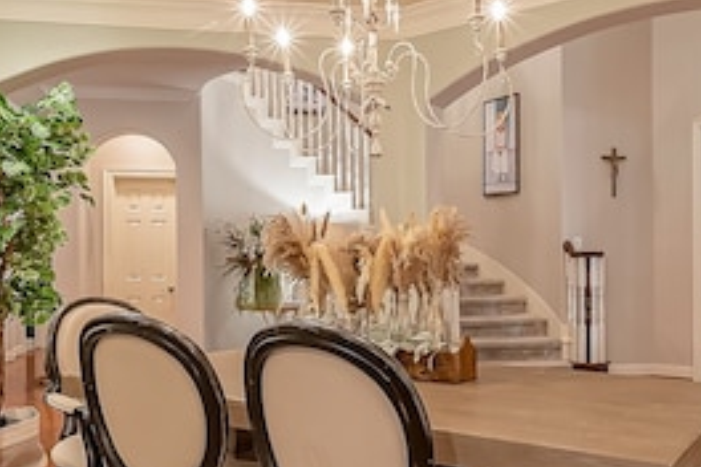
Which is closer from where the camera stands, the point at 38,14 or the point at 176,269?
the point at 38,14

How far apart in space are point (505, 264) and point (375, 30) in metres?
5.24

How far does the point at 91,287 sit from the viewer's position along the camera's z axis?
858cm

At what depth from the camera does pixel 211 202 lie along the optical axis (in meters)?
7.85

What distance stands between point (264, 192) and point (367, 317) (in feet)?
19.7

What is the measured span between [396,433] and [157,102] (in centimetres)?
655

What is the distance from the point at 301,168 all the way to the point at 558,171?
2.58 metres

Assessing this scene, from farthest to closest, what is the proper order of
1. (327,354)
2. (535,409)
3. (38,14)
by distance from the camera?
(38,14)
(535,409)
(327,354)

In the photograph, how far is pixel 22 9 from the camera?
4485 mm

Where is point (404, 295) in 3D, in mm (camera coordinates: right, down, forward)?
(170, 190, 2459)

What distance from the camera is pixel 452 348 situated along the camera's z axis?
2.49m

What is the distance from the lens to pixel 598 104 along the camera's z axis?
738cm

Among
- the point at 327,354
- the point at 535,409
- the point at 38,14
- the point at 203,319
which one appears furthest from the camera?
the point at 203,319

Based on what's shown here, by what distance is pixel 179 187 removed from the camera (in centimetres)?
775

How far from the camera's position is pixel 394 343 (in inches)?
97.5

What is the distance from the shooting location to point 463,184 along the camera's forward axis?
8.04 m

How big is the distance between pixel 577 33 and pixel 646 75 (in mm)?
3322

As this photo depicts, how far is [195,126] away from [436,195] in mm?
3343

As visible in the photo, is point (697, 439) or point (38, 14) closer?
point (697, 439)

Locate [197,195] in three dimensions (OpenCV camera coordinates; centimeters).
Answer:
(-150, -39, 772)

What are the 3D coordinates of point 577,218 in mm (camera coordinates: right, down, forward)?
(2108, -146, 7293)

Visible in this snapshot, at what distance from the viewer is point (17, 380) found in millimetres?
7584

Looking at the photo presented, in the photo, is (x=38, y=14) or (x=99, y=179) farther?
(x=99, y=179)
